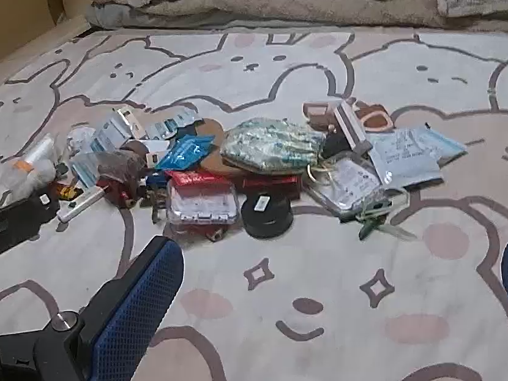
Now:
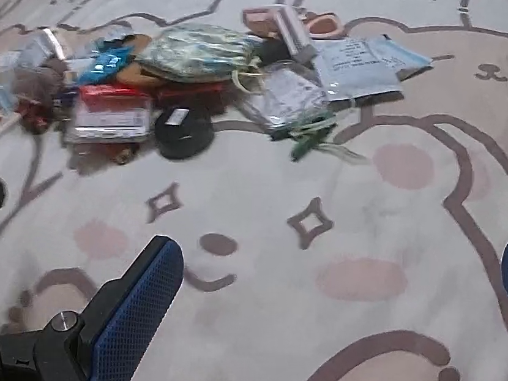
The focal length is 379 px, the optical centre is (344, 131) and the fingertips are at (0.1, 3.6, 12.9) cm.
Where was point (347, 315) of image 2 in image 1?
[406, 354]
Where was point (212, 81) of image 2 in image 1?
[288, 174]
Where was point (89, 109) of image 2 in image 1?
[182, 195]
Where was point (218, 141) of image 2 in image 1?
[296, 223]
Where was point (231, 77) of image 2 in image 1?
[305, 171]
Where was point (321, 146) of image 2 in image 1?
[381, 227]
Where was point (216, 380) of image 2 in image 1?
out of view
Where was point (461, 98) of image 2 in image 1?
[490, 179]
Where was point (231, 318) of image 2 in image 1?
[321, 360]
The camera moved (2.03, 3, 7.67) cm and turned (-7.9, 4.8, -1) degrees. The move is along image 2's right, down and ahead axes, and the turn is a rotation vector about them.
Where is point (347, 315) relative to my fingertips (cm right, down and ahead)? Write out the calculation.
In image 1: (406, 354)
Lens distortion: too large to triangulate
Estimated depth ~ 18.0 cm
Right of the camera ~ 0.2 cm
Down from the camera ~ 9.5 cm
From the fingertips = (right, down, depth) - fingertips = (0.2, 9.5, 18.0) - (0.1, 3.6, 12.9) = (0.1, 5.9, 5.1) cm
Between the fingers? no
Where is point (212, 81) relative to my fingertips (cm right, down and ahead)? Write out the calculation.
In image 1: (288, 174)
Lens distortion: too large to triangulate
Estimated depth ~ 29.6 cm
Right of the camera ~ -10.9 cm
Down from the camera ~ -4.1 cm
From the fingertips = (right, down, depth) - fingertips = (-10.9, -4.1, 29.6) - (0.1, 3.6, 12.9) = (-11.0, -7.7, 16.7) cm
Between the fingers? no
